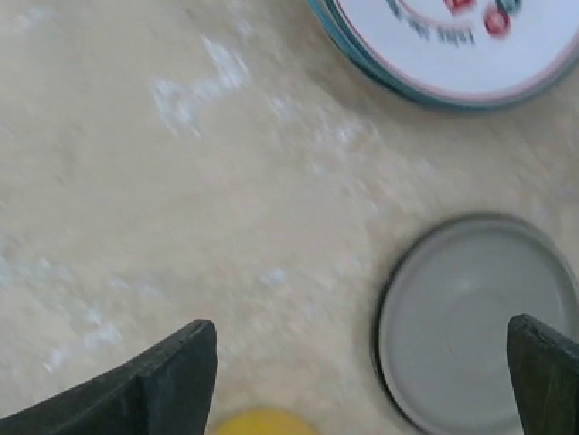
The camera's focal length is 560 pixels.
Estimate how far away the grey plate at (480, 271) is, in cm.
35.7
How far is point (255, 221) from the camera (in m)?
0.331
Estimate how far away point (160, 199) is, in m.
0.315
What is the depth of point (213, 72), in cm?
31.7
